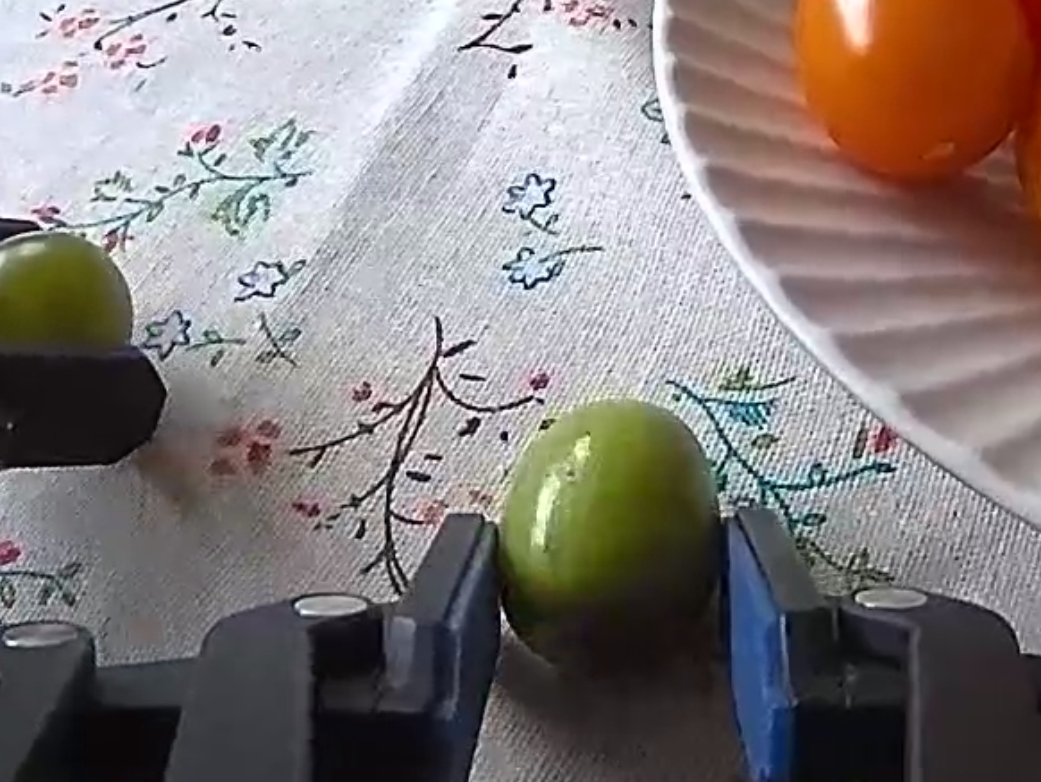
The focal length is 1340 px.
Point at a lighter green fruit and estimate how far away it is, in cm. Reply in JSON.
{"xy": [612, 532], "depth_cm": 13.5}
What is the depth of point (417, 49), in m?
0.249
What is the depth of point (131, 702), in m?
0.085
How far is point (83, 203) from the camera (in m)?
0.233
